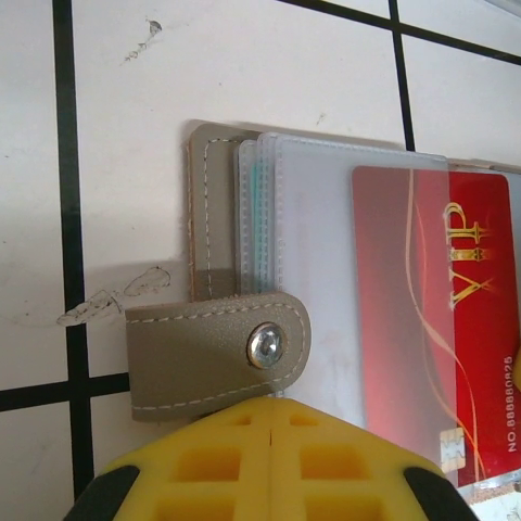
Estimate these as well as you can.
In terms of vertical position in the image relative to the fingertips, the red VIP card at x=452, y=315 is further up.
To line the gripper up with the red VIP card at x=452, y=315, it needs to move 49 mm to the right.
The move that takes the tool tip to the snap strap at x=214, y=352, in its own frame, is 11 mm to the left, 20 mm up and 2 mm back.
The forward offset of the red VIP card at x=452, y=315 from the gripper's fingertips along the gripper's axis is 29 mm.
